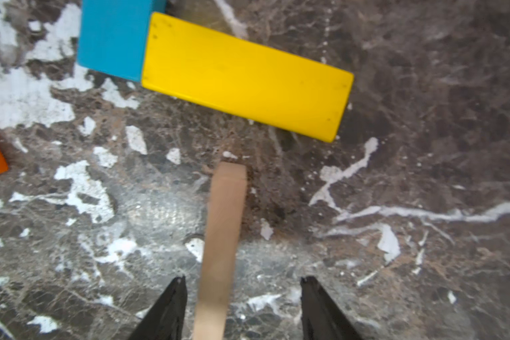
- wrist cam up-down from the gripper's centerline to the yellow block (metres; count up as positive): 0.07
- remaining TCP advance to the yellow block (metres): 0.04
